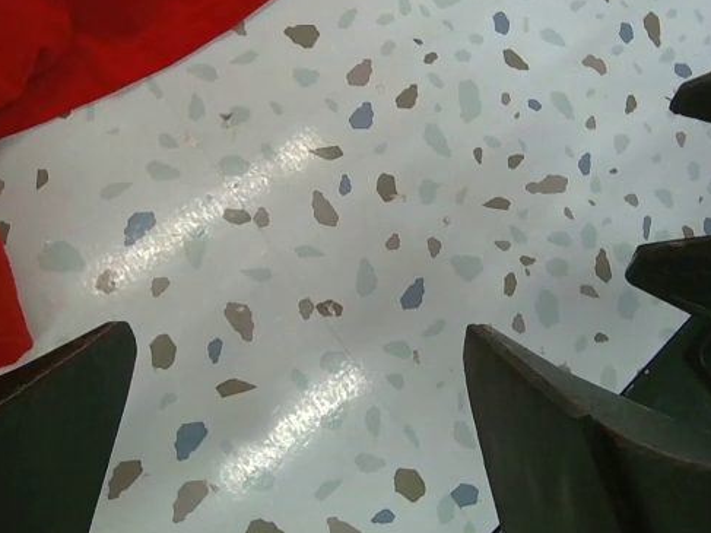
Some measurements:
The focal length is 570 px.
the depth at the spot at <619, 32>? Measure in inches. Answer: 15.4 in
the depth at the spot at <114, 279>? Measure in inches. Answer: 10.3 in
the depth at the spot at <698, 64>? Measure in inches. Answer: 16.2 in
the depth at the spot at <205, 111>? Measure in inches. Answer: 11.3 in
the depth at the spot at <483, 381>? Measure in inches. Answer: 5.3 in
